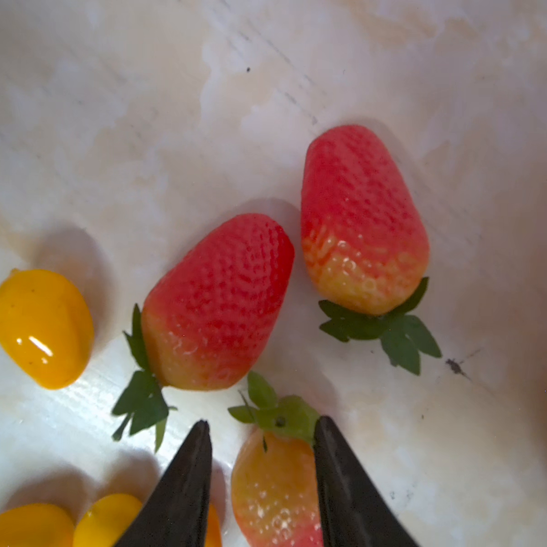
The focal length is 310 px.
The lone tomato near (x=43, y=327) lies to the gripper's left.
Ignoring sideways offset, the lone tomato near (x=43, y=327) is ahead of the fingertips along the approach axis by 0.6 inches.
